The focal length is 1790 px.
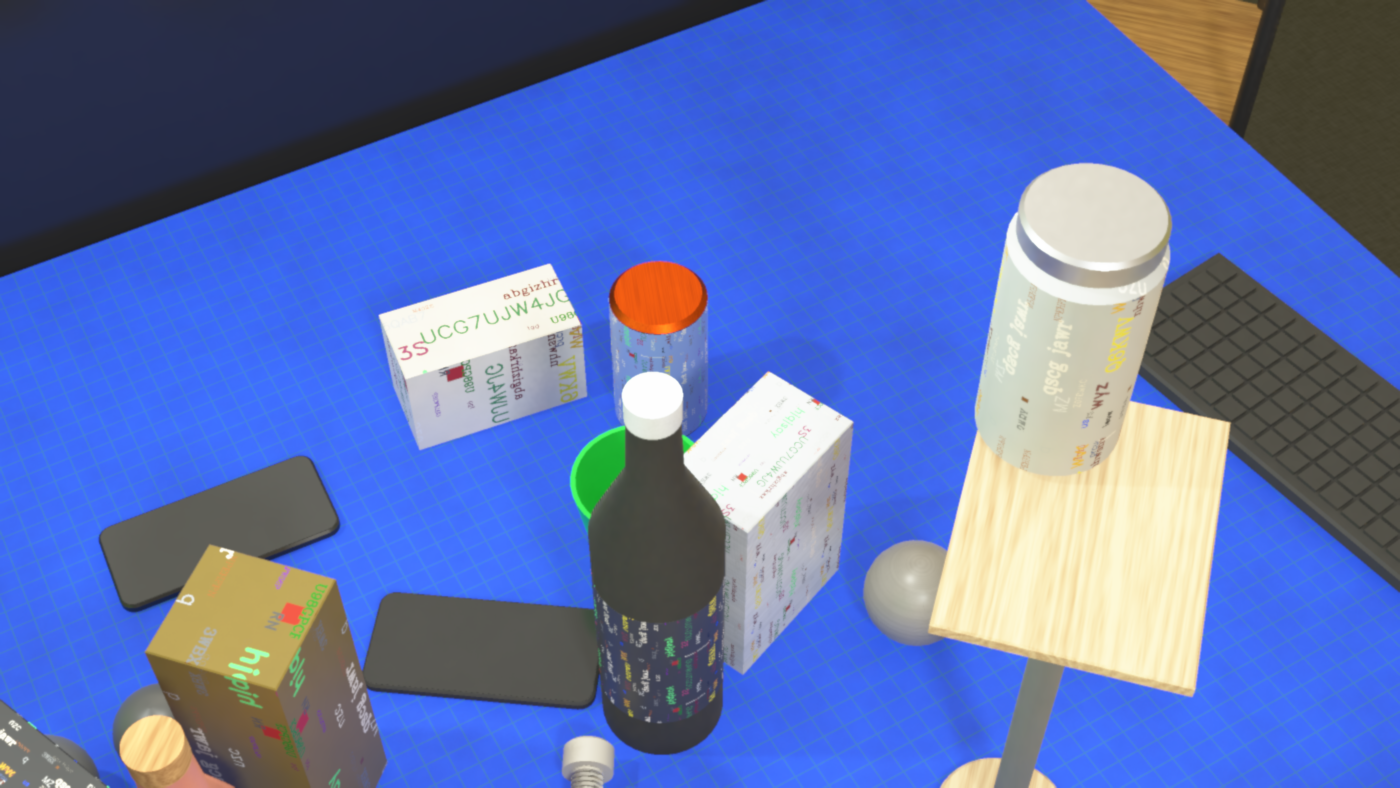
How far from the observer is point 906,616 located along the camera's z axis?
110.6 centimetres

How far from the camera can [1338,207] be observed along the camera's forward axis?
2.481m

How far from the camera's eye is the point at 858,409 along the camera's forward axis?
4.185ft

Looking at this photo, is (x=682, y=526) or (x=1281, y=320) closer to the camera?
(x=682, y=526)

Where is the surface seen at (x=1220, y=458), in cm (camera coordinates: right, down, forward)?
(24.9, 3.1, 85.3)

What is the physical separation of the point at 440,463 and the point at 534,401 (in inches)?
3.12

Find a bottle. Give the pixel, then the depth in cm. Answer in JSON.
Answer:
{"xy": [658, 582], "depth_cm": 95.6}

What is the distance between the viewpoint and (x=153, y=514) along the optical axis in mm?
1207

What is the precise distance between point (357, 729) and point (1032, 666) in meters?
0.387

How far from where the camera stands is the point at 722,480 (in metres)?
1.039

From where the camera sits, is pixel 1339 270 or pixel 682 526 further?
pixel 1339 270

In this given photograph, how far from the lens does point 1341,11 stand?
275.7cm

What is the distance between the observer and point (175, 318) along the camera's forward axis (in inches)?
52.46

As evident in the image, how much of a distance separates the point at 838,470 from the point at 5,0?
2.158ft

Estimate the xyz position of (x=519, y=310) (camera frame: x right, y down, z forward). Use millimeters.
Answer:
(-124, -58, 1231)

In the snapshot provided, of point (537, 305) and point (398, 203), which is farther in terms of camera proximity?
point (398, 203)

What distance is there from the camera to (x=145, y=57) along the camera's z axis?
1.312 meters

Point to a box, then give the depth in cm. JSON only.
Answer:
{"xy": [267, 677], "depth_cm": 90.3}

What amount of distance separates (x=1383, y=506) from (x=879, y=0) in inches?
25.18
